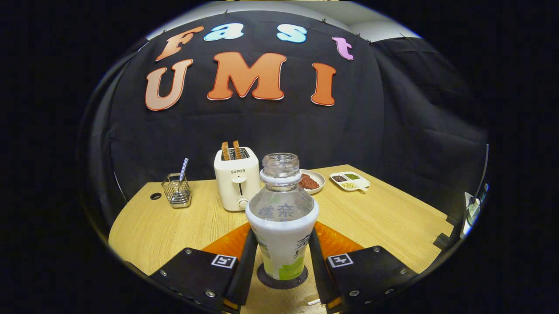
3D distance between the bottle @ 281,218 and the white toaster @ 236,179: 24.2 cm
which farther the bottle @ 281,218 or pixel 277,136: Pixel 277,136
true distance pixel 247,85 to the wooden table @ 384,218: 75.4 cm
camera depth of the wooden table @ 384,218: 31.7 cm
